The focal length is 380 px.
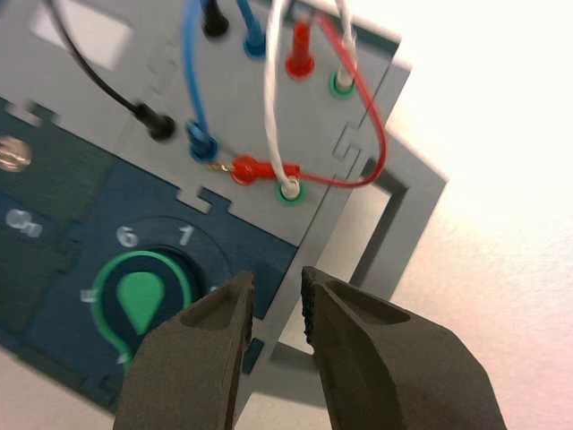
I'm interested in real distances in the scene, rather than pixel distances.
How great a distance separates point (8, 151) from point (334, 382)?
0.610 ft

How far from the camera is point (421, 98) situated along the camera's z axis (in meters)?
0.275

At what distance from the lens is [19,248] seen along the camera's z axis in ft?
0.582

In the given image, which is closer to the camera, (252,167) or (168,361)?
(168,361)

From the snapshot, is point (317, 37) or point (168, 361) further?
point (317, 37)

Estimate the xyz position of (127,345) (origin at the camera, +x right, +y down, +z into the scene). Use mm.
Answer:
(-66, 54, 154)

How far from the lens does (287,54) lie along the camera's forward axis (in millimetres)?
183

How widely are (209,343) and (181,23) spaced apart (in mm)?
166

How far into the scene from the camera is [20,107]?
0.182m

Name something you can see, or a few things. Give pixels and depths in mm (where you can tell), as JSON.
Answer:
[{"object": "green-ringed sockets", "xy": [341, 87], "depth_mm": 182}, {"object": "black wire", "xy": [81, 58]}, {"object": "blue wire", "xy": [189, 73]}, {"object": "red wire", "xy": [377, 125]}, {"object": "knob", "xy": [141, 300], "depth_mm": 155}]

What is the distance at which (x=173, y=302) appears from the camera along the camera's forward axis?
156 mm

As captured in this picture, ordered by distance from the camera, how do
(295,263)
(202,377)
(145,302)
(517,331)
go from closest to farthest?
(202,377), (145,302), (295,263), (517,331)

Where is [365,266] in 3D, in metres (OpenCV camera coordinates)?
(0.036, 0.024, 0.181)

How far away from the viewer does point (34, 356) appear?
0.174m

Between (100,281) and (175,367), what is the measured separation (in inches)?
4.05

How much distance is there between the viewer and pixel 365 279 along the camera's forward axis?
0.583 feet

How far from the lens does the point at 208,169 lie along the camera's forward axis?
0.180 metres

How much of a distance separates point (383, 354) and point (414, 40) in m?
0.262
